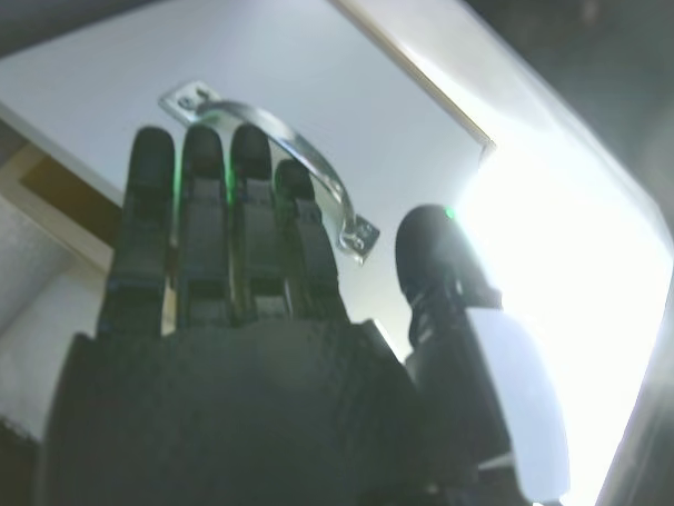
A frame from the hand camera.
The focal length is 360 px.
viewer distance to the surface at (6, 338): 35.1 cm
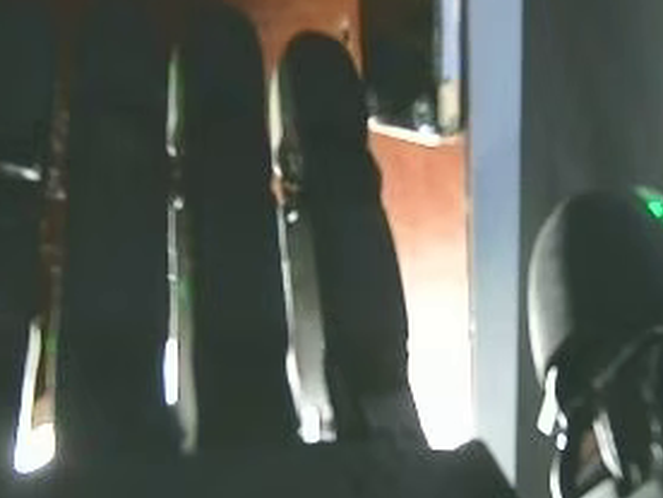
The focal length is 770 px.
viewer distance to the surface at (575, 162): 83.9 cm
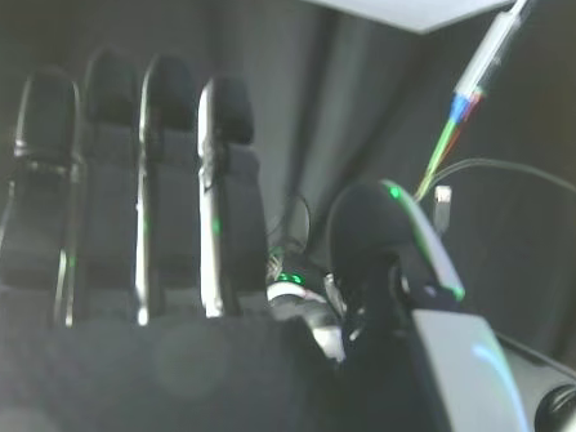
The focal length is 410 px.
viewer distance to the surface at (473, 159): 83.6 cm
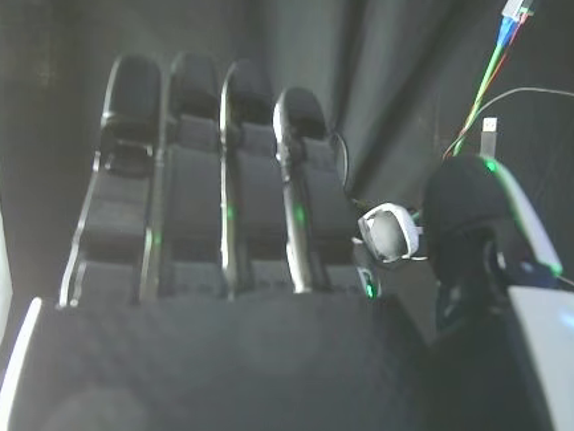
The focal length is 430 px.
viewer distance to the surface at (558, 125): 76.6 cm
